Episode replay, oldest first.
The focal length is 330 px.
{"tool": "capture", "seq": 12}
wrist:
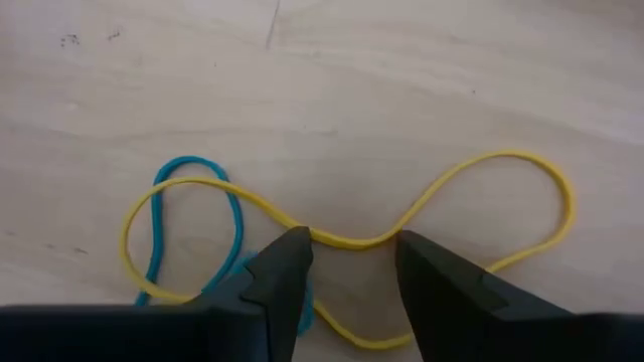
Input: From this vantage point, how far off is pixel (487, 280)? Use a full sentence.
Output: Seen from the camera, pixel (487, 280) lies at a depth of 69 mm.
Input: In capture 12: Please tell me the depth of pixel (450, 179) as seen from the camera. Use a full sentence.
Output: The depth of pixel (450, 179) is 109 mm.
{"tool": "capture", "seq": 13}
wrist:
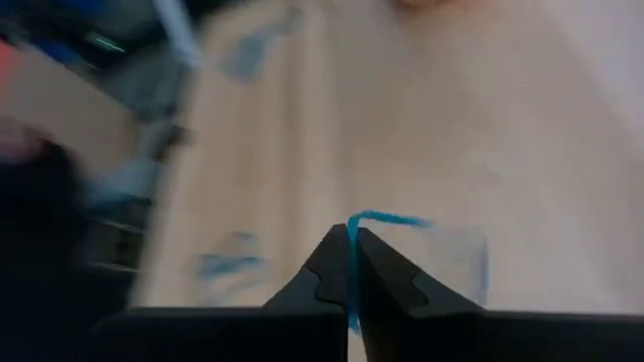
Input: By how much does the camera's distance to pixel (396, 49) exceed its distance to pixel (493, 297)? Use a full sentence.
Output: The offset in depth of pixel (396, 49) relative to pixel (493, 297) is 132 mm.
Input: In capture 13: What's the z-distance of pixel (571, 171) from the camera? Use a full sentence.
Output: The distance from the camera to pixel (571, 171) is 205 mm.
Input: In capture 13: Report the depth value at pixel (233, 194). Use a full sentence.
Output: The distance from the camera to pixel (233, 194) is 332 mm.
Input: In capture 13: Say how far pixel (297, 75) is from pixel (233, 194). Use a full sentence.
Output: From pixel (297, 75) to pixel (233, 194) it is 155 mm.
